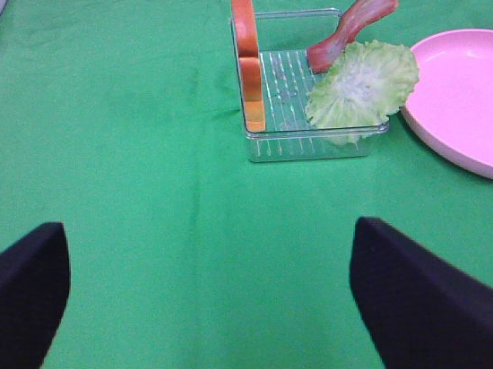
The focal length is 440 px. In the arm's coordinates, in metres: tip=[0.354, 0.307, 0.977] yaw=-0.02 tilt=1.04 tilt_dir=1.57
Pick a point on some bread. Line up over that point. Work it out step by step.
Bread: at (247, 50)
Spot straight below the gripper: below the picture
Gap right in the picture ≈ 0.032 m
Gap up in the picture ≈ 0.239 m
Picture right, in the arm's axes = (cos(yaw), sin(yaw)) = (cos(-0.02), sin(-0.02)) = (1.000, -0.020)
Picture up, in the arm's axes = (-sin(yaw), cos(yaw)) = (0.020, 1.000)
Move = gap right × picture right + gap up × picture up = 0.032 × (1.000, -0.020) + 0.239 × (0.020, 1.000) = (0.037, 0.238) m
Target = tip + move = (0.354, 0.307) + (0.037, 0.238) = (0.391, 0.545) m
Length of the move = √(0.037² + 0.238²) = 0.241 m
Lined up already (within 0.02 m)? 0.241 ≥ 0.02, so no
